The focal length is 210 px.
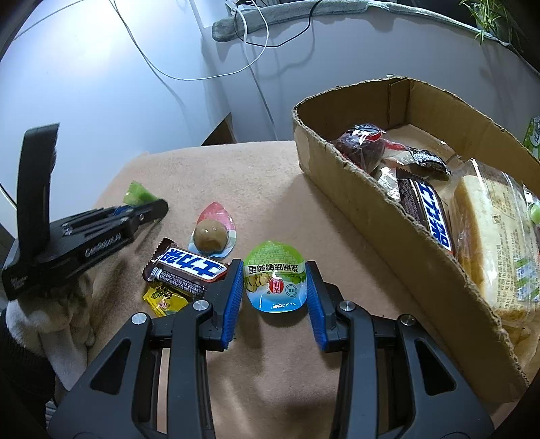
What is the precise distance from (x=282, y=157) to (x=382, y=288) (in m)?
0.150

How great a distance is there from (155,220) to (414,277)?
0.221 meters

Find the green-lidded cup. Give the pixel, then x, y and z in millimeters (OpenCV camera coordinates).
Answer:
(275, 279), at (2, 36, 108)

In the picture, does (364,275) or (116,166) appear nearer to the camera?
(364,275)

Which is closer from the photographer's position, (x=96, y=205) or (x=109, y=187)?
(x=96, y=205)

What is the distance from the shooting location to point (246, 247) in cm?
14.9

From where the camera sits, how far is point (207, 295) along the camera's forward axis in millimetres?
86

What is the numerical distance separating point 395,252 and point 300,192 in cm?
9.4

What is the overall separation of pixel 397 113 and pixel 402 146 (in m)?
0.071

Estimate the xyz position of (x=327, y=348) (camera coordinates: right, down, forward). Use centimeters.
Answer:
(2.1, 5.1, 6.4)

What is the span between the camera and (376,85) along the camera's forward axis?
15.4cm

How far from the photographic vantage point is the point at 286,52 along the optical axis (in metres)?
0.432

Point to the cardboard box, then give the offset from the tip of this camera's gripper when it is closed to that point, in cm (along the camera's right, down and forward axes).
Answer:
[398, 236], offset (5.6, -2.6, -4.9)

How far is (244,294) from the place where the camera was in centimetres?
12.6

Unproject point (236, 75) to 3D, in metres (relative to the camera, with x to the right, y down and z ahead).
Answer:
(-0.106, -0.417, 0.526)

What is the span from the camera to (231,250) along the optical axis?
149 mm

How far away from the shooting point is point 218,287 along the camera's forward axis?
3.59 inches

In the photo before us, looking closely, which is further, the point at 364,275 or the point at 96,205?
the point at 96,205

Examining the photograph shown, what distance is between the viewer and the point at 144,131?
35.5cm
